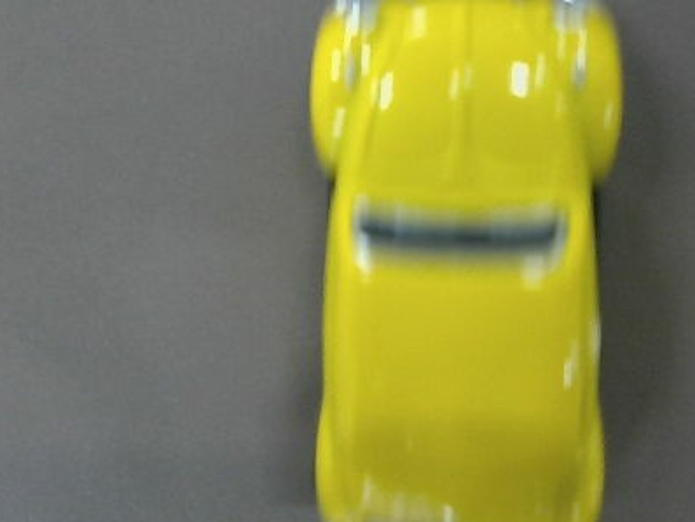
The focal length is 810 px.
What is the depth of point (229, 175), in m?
0.153
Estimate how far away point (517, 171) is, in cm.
11.6
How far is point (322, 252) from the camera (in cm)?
15.3
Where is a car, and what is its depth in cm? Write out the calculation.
Location: (460, 280)
Endpoints: (325, 257), (596, 257)
Size in the image = 596 - 325 = 271 px
Real size ≈ 4.0 cm
Depth = focal length * real size / size in the image = 810 * 4.0 / 271 = 12.0 cm
